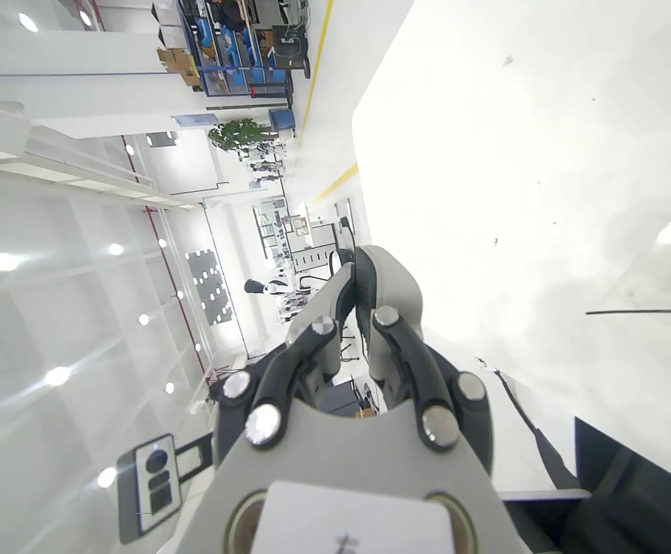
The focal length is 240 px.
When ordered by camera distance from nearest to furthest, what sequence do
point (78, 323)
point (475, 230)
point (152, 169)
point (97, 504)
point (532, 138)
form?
point (532, 138) < point (475, 230) < point (97, 504) < point (78, 323) < point (152, 169)

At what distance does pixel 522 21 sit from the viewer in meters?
0.235

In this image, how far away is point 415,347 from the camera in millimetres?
78

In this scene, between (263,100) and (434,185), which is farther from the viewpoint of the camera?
(263,100)

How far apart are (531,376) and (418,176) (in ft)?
1.205

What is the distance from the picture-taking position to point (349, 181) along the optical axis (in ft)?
9.281

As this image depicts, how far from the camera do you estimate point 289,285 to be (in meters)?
3.093

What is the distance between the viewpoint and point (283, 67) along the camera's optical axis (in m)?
3.384

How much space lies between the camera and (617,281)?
0.213m

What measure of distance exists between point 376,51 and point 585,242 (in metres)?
2.119

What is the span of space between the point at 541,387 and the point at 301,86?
485.7 centimetres

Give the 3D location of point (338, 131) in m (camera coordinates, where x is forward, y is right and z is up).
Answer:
(2.808, -0.208, 1.535)

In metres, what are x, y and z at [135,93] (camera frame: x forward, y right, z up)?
(3.749, -3.523, 2.645)

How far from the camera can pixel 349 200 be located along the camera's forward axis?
2944 millimetres

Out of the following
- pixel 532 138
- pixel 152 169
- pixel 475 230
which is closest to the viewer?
pixel 532 138

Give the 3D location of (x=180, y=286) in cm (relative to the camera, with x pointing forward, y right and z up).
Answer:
(635.1, -475.8, -73.9)

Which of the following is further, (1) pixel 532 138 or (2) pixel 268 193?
(2) pixel 268 193

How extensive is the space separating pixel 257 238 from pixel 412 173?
22.495 ft

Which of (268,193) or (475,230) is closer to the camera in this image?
(475,230)

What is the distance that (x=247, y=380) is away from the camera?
7.3 centimetres

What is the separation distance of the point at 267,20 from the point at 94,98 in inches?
116.00

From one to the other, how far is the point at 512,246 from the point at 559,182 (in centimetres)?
8.9

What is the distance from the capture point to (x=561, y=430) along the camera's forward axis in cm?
64.2
